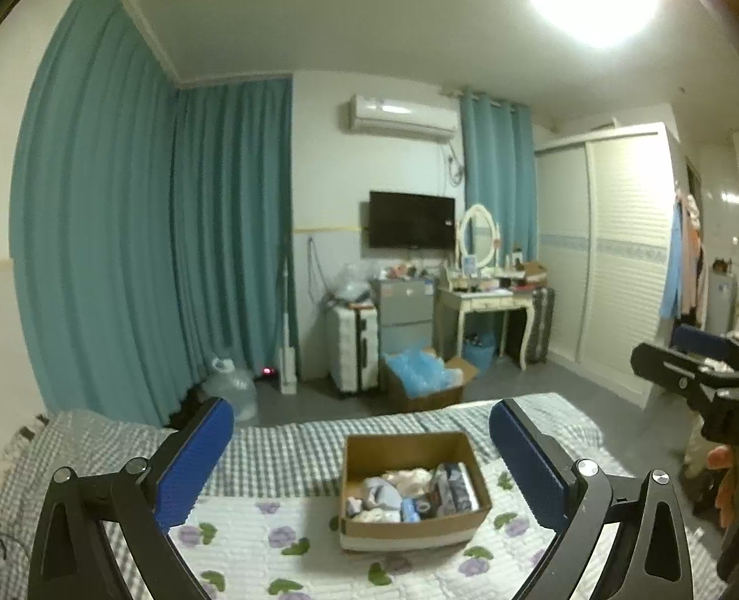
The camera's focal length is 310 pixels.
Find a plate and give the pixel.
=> Not in frame.
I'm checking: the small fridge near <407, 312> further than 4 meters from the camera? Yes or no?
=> No.
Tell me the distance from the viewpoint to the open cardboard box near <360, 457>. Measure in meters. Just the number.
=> 0.51
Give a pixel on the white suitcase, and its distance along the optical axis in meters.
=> <355, 347>, 1.98 meters
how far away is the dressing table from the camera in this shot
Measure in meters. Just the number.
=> 2.17
